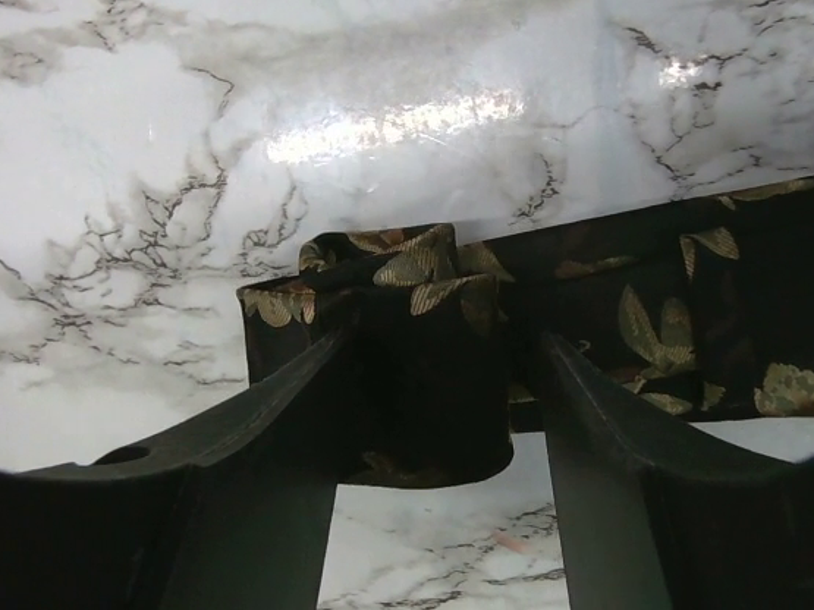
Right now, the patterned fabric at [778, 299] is 0.088 meters from the gripper tips.
